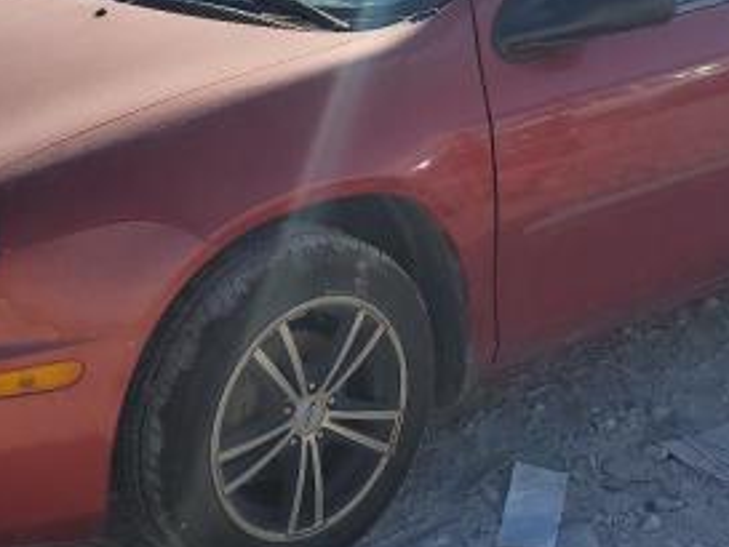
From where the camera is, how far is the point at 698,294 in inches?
143

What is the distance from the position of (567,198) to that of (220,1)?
932mm

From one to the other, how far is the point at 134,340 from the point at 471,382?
3.07 ft

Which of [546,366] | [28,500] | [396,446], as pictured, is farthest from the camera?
[546,366]

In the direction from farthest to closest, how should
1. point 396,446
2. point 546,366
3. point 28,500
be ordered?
point 546,366 → point 396,446 → point 28,500

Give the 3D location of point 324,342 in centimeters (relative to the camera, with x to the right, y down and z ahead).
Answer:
(-8, 14, 284)

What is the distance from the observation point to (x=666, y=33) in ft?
10.7

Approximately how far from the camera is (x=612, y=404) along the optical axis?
3683mm

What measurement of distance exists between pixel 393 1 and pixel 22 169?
0.96m

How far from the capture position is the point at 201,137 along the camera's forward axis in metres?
2.61

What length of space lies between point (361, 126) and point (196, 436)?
0.70 meters

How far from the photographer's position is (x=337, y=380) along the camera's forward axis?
2.86 metres

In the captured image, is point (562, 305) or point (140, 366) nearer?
point (140, 366)

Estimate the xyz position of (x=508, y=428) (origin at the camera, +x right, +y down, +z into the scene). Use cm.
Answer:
(37, 40, 358)

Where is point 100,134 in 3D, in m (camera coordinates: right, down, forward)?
(-0.50, -0.26, 2.58)

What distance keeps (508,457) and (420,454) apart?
219 mm

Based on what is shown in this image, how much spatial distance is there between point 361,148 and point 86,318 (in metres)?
0.67

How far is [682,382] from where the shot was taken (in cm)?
381

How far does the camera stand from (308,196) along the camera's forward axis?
106 inches

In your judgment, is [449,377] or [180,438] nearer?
[180,438]

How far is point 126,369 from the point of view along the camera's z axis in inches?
99.6

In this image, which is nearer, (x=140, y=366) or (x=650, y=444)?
(x=140, y=366)

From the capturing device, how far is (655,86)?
3.21 m
